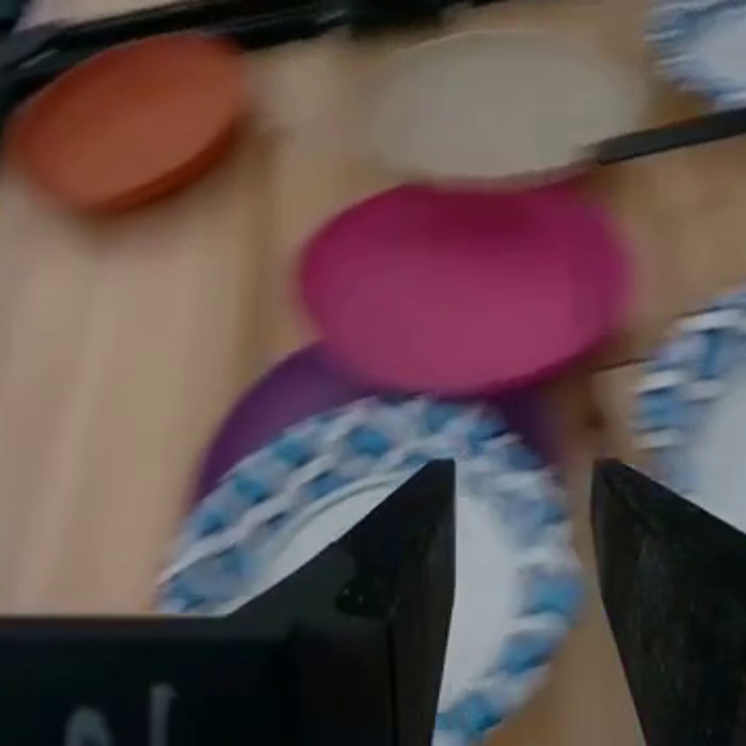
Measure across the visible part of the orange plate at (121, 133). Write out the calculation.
True size: about 19.3 cm
Edge pixels: (29, 176), (244, 68)
Size in the image = sqrt((244 - 29)^2 + (176 - 68)^2) = 241 px
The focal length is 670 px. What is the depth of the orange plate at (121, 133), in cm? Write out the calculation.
Depth = focal length * true size / size in the image = 670 * 19.3 / 241 = 53.7 cm
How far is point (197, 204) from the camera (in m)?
0.51
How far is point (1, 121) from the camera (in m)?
0.60
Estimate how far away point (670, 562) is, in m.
0.07
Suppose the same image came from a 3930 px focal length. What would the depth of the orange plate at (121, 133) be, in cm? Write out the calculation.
Depth = focal length * true size / size in the image = 3930 * 19.3 / 241 = 314.7 cm
